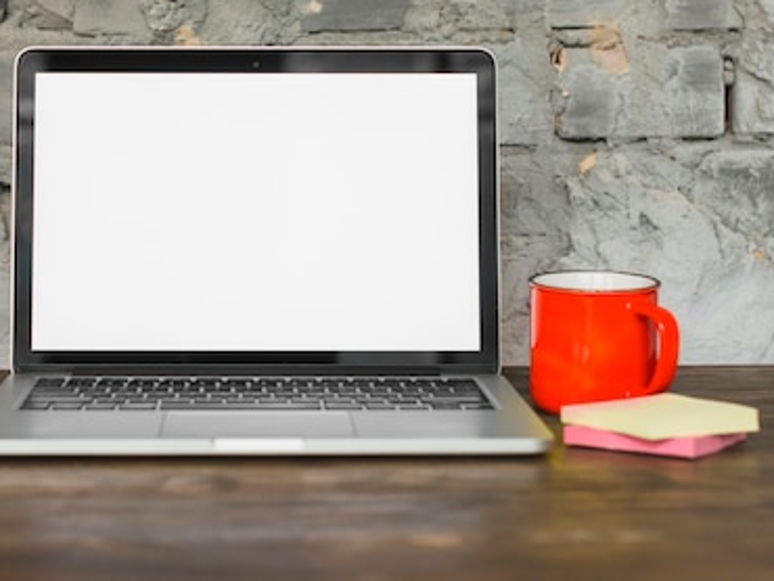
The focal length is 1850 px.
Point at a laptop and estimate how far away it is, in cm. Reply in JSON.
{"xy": [254, 253], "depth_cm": 118.6}
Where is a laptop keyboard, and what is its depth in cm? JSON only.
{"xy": [256, 393], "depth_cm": 112.5}
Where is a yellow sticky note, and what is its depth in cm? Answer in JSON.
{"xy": [664, 416], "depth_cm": 105.4}
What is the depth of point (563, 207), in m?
1.29
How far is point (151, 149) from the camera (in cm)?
119.2
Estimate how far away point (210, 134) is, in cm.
119.4
